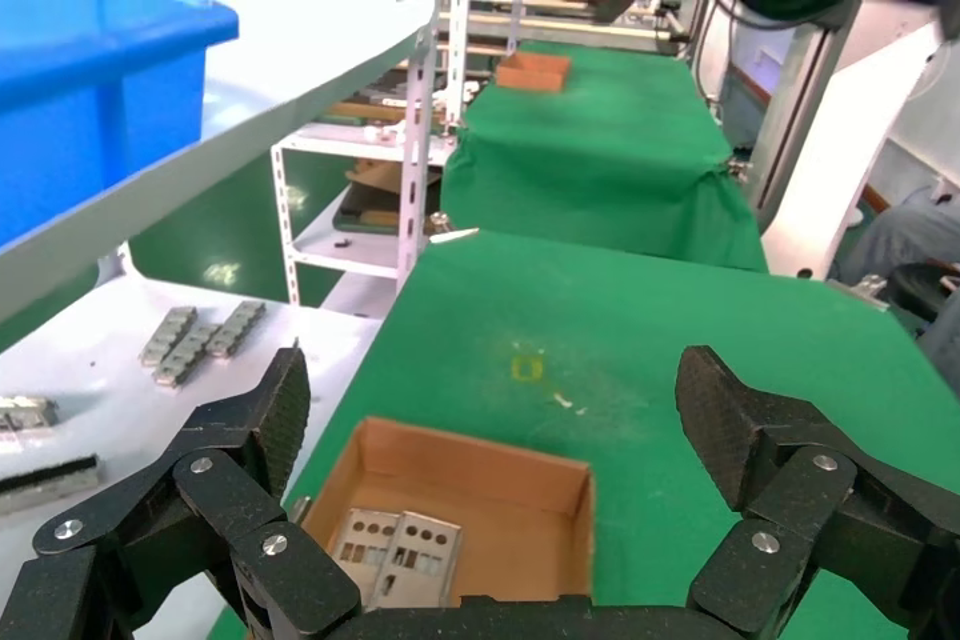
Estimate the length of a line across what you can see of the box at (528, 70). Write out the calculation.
Real size ≈ 17.6 cm
Edges: (498, 67), (565, 75)
Apparent size = sqrt((565 - 498)^2 + (75 - 67)^2) = 67 px
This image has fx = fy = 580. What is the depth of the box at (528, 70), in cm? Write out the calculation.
Depth = focal length * real size / apparent size = 580 * 17.6 / 67 = 152.4 cm
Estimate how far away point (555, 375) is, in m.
0.580
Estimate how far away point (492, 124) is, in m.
1.240
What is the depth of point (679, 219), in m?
1.256
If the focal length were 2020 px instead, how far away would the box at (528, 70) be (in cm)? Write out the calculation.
Depth = focal length * real size / apparent size = 2020 * 17.6 / 67 = 530.6 cm
